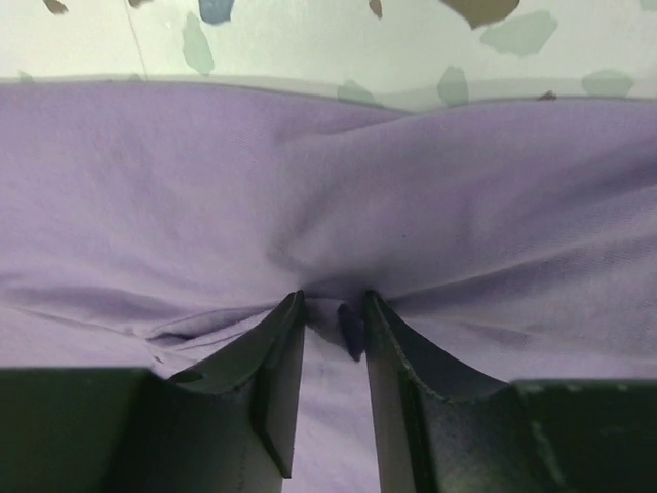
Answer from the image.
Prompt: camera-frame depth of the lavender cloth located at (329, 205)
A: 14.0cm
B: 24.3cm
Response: A

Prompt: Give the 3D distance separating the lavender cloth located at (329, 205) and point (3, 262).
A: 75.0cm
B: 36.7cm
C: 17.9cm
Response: C

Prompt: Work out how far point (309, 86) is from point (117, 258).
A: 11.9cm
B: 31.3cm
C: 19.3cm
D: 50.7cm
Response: A

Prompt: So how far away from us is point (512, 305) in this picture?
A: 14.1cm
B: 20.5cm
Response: A

